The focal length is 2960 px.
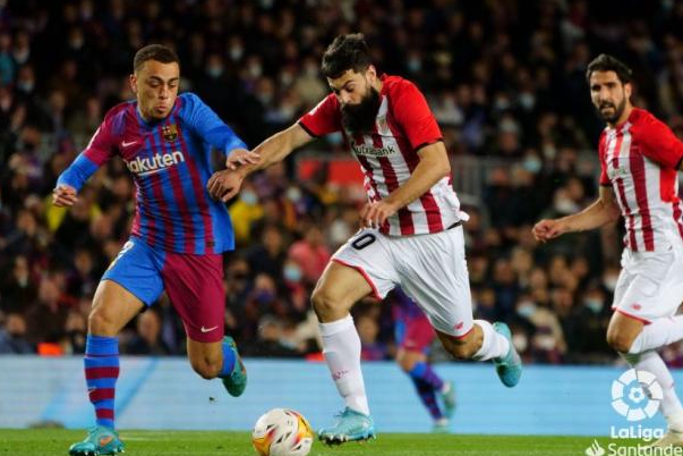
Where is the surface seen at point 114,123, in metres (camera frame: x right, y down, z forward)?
(-1.38, -0.64, 18.01)

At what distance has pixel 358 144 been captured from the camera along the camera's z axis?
17704 mm

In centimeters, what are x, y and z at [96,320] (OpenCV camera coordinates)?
(-143, 54, 1732)

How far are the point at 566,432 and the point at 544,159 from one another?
34.5 feet

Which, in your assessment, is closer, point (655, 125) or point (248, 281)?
point (655, 125)

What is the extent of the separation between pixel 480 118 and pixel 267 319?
10.2m

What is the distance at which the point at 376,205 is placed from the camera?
16251 millimetres

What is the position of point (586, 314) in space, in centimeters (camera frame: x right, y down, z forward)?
(253, 90, 3067)

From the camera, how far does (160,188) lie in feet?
59.4

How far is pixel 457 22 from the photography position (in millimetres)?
41883

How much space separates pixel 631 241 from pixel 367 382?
8937mm

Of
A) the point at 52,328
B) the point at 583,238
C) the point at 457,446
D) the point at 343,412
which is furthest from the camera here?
the point at 583,238

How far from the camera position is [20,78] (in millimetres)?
33549

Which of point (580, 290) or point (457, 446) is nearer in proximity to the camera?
point (457, 446)

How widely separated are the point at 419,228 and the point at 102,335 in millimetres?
2015

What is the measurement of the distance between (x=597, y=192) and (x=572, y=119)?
374cm

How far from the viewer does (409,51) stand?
4025 centimetres

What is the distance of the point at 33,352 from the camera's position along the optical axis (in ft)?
91.9

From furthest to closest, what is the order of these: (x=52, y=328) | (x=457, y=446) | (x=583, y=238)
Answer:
1. (x=583, y=238)
2. (x=52, y=328)
3. (x=457, y=446)

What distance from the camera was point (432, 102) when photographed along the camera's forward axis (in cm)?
3916

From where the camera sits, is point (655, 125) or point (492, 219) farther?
point (492, 219)

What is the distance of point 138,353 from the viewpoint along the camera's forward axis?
2824 cm

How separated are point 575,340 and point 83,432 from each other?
817 cm
